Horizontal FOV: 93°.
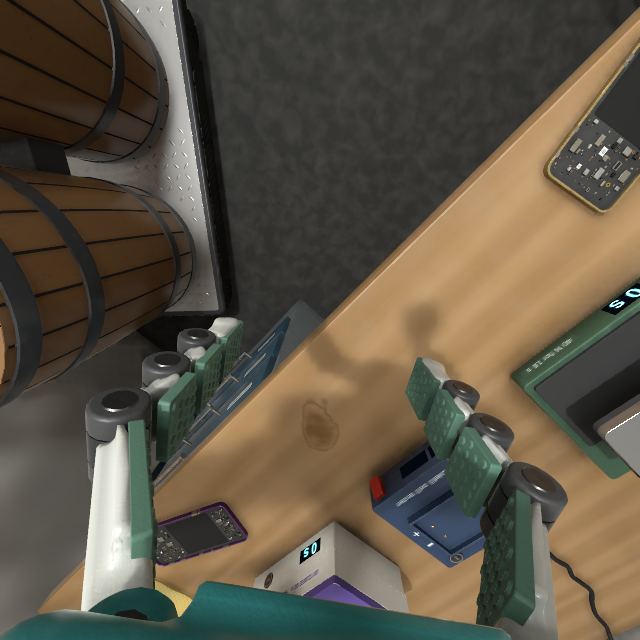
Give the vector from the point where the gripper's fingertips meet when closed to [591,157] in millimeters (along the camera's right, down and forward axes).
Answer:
(222, -158, 103)

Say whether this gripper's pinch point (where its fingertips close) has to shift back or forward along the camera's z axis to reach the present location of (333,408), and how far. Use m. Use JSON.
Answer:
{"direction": "forward", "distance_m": 0.200}

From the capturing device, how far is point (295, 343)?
77.7 cm

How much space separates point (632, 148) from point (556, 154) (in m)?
0.062

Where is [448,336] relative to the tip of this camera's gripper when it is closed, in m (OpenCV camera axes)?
(0.130, -0.006, 0.166)

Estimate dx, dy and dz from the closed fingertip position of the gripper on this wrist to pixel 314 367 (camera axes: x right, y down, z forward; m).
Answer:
(-0.009, 0.028, 0.183)

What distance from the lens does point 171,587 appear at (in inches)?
18.31

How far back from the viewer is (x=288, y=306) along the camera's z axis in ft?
3.694

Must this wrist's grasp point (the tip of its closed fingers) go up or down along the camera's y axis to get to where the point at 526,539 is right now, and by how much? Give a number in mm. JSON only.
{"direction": "down", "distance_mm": 26}

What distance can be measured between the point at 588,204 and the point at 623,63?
0.327ft

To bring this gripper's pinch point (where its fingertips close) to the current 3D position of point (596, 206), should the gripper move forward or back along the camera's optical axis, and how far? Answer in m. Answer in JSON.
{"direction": "forward", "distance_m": 0.116}

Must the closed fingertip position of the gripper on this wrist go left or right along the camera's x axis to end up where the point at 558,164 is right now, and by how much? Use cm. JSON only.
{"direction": "right", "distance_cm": 19.7}

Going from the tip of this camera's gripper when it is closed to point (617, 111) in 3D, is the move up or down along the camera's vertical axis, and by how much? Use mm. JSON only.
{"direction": "up", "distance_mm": 189}

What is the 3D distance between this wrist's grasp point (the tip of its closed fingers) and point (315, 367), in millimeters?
185

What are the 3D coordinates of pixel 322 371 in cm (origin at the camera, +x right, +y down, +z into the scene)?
(0.3, 5.6, 33.2)

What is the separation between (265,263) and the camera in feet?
3.528

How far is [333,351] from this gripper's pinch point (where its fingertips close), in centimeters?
17.6

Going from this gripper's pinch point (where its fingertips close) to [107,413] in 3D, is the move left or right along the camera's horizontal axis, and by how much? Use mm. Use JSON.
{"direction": "left", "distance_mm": 56}

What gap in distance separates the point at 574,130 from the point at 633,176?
0.225 feet

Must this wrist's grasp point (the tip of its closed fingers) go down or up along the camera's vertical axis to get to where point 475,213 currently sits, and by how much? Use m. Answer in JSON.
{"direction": "up", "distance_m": 0.120}
